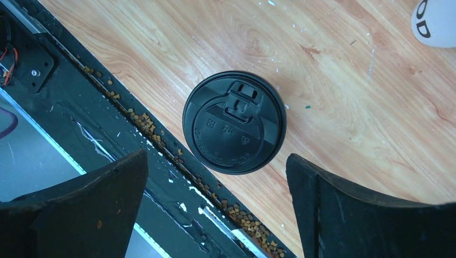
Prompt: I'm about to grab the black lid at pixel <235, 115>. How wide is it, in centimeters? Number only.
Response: 8.5

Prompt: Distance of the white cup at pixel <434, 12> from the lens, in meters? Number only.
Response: 0.213

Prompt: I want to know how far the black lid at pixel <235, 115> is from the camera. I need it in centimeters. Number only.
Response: 18.6

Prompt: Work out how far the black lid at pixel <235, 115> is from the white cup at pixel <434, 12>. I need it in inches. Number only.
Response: 8.4

